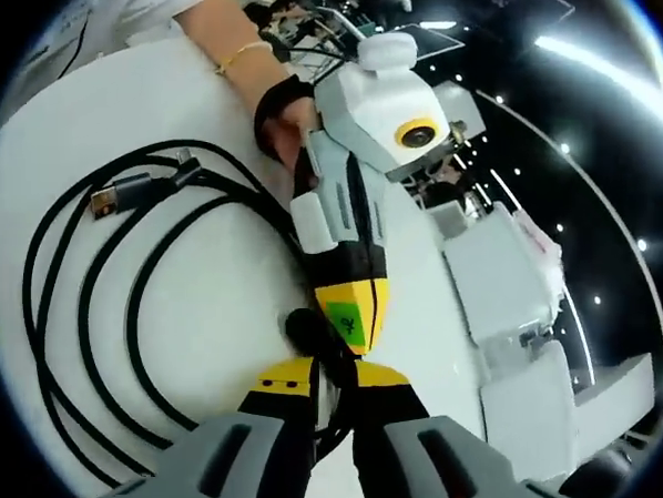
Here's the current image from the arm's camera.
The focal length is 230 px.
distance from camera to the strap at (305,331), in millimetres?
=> 124 millimetres
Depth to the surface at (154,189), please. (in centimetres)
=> 8.4 centimetres
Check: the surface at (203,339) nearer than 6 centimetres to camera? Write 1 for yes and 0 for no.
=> 0
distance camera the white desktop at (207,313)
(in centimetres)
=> 9.1 centimetres
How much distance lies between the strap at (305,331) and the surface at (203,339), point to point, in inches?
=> 2.3 inches
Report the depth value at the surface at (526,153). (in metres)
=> 3.013 metres
